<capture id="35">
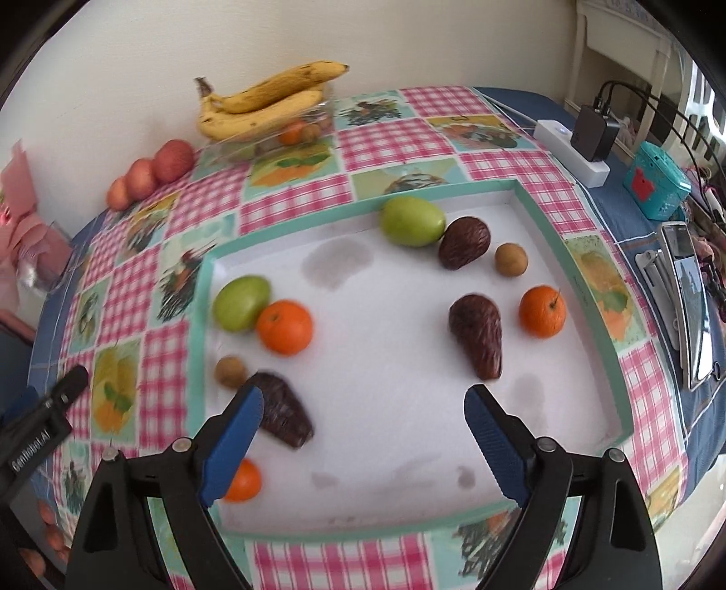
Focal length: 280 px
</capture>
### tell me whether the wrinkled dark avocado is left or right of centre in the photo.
right

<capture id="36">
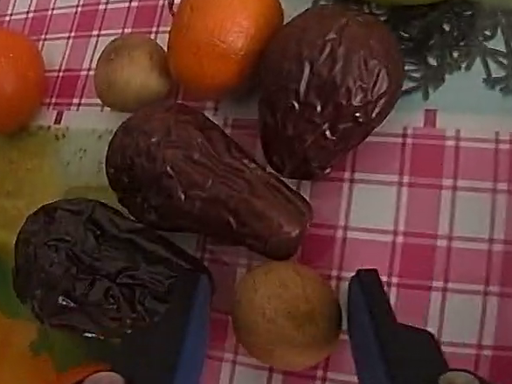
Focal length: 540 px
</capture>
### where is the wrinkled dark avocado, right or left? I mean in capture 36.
left

